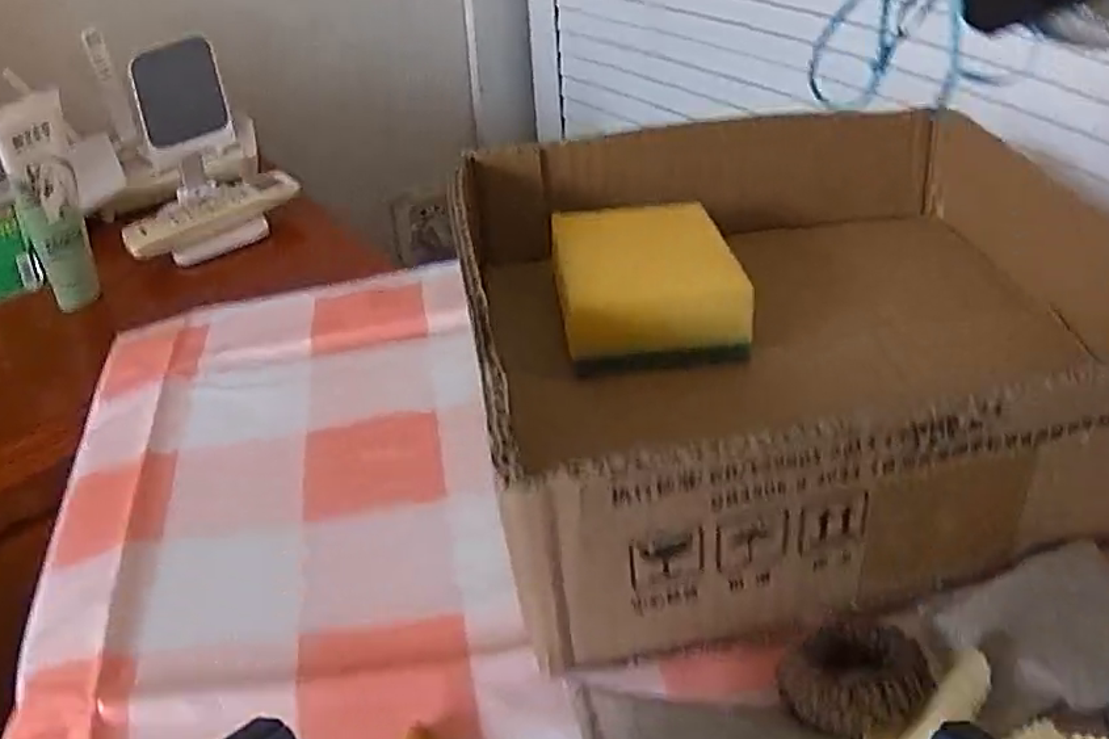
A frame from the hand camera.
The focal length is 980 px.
To make space for a caption beside the yellow sponge, away from the brown scrunchie, should the image be padded on the left or right edge?
Answer: left
In which direction, right or left, would the brown scrunchie travel across the frame if it were brought toward the middle?
Answer: left
Using screen coordinates where y increases downward, is the dy needed to move a cursor from the brown scrunchie to the yellow sponge negative or positive?
Answer: negative
